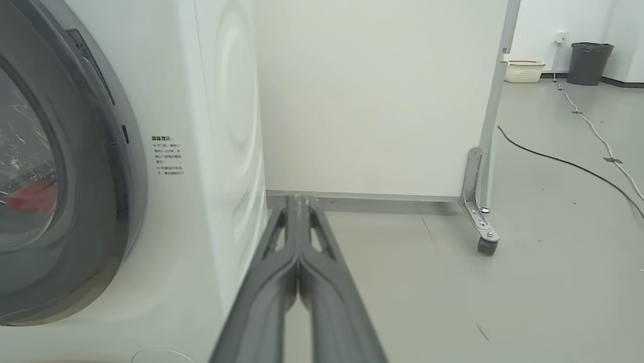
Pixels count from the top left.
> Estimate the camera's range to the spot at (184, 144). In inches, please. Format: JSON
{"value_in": 13.6}
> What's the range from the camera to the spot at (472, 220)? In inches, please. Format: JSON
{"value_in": 38.5}
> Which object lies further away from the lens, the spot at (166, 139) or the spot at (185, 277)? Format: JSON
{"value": "spot at (185, 277)"}
